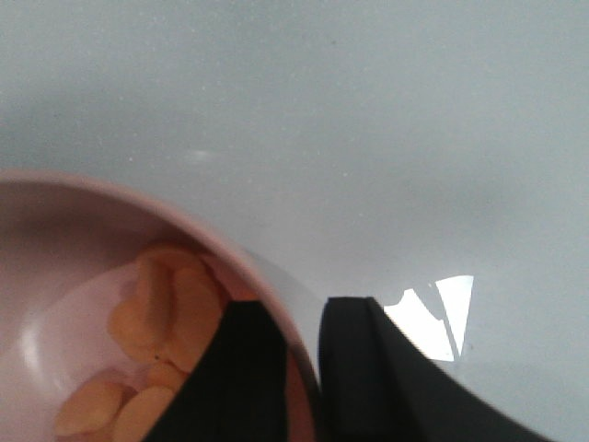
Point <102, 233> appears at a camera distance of 149 millimetres.
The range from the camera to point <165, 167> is 155 millimetres.
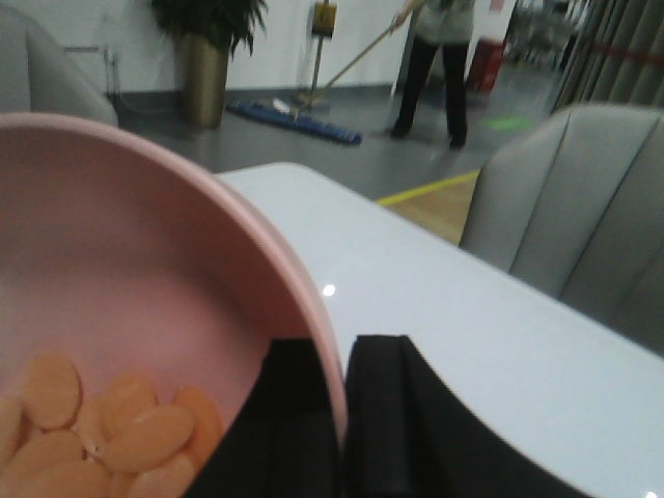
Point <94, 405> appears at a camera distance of 157 millimetres.
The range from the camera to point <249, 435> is 85 millimetres.
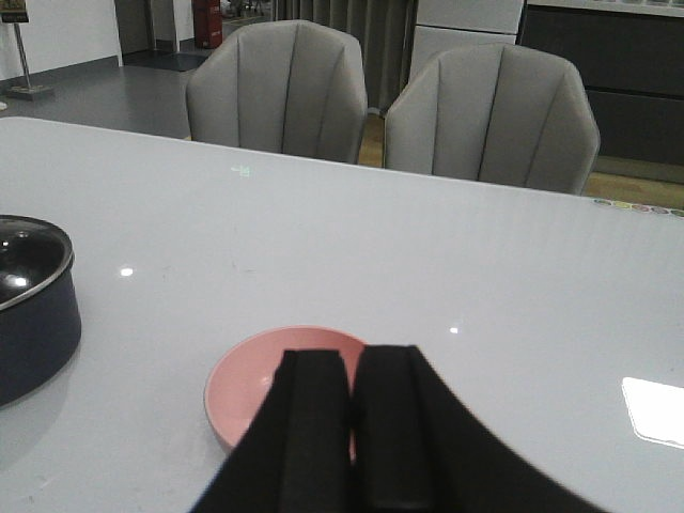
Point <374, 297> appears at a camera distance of 572 millimetres.
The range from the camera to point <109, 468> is 366 millimetres.
